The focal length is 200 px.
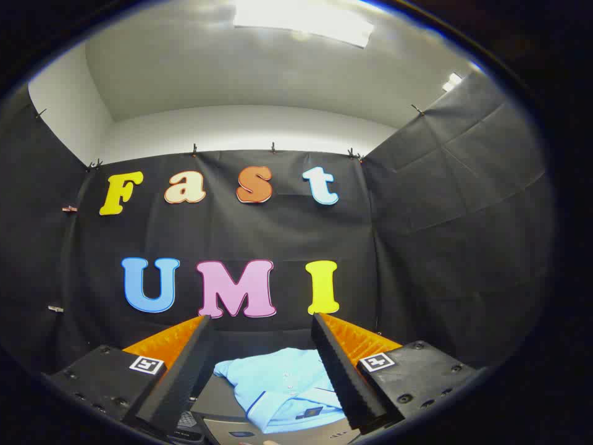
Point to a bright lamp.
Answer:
(304, 21)

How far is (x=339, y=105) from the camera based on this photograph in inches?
89.81

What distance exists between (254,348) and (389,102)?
10.976ft

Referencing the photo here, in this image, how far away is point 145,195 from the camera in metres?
0.880

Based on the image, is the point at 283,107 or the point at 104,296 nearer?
the point at 104,296

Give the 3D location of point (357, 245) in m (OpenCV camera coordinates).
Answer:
(0.326, 0.135, 1.024)

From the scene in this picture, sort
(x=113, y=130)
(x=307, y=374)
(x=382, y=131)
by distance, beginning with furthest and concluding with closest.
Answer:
(x=382, y=131), (x=113, y=130), (x=307, y=374)

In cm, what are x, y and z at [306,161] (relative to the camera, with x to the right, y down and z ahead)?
(6.9, -43.4, 121.4)

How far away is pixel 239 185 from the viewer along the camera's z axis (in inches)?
40.74

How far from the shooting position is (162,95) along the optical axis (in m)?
1.524

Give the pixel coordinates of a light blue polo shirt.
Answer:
[278,384]

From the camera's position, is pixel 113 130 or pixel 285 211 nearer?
pixel 285 211

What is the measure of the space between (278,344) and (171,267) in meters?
0.619

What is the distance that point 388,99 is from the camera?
2111mm

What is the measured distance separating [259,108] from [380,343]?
2.704 meters

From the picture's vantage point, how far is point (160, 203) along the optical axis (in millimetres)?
884

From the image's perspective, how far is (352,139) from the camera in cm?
219.7

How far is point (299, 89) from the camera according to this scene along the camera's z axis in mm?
1965

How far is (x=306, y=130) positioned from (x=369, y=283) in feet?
6.260
